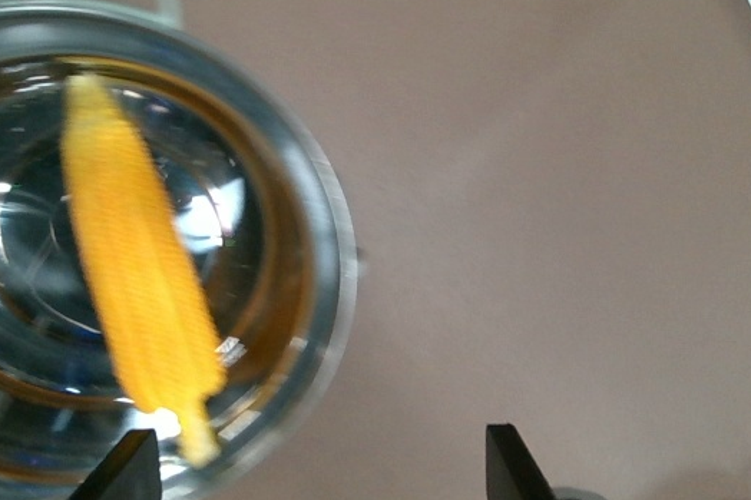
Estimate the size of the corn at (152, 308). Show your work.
Real size ≈ 19.9 cm
Endpoints: (79, 76), (201, 464)
Size in pixels = √((201 − 79)² + (464 − 76)²) = 407 px
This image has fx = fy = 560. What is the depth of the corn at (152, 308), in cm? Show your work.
Distance from the camera = focal length × real size / size in pixels = 560 × 19.9 / 407 = 27.4 cm
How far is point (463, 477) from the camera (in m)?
0.504
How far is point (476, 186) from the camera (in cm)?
44.2
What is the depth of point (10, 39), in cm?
22.3
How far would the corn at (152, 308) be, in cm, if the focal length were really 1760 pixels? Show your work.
Distance from the camera = focal length × real size / size in pixels = 1760 × 19.9 / 407 = 86.1 cm
